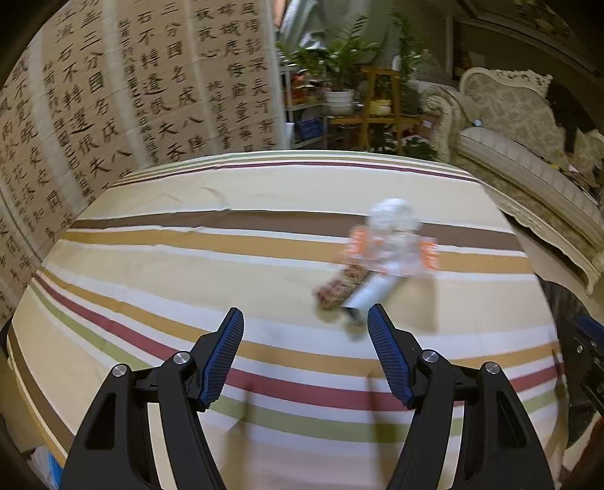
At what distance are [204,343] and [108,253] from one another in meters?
0.247

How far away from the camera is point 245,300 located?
16.2cm

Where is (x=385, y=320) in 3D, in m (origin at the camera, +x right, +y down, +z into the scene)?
(0.037, 0.031, 0.099)

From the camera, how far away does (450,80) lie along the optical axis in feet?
7.943

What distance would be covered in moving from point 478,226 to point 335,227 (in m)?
0.162

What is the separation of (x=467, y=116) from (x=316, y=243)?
1647mm

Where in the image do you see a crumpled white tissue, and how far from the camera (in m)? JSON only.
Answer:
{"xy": [393, 215], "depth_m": 0.169}

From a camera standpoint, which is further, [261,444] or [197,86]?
[197,86]

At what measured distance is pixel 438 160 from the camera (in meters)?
1.280

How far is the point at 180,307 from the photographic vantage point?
160 millimetres

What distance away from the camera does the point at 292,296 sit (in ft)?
0.535

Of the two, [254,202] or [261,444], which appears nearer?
[261,444]

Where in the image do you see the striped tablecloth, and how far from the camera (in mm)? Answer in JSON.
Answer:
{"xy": [189, 271], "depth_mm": 185}

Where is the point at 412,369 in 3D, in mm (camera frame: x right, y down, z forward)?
(39, 42, 69)

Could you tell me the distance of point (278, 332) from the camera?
0.144 meters

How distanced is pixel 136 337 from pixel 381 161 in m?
0.364

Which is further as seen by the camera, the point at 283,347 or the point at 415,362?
the point at 283,347

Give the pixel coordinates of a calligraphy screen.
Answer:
[113,94]

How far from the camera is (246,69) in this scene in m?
0.676

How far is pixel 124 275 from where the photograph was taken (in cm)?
18.6

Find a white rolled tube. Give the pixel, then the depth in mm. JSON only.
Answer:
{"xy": [372, 292], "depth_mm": 143}
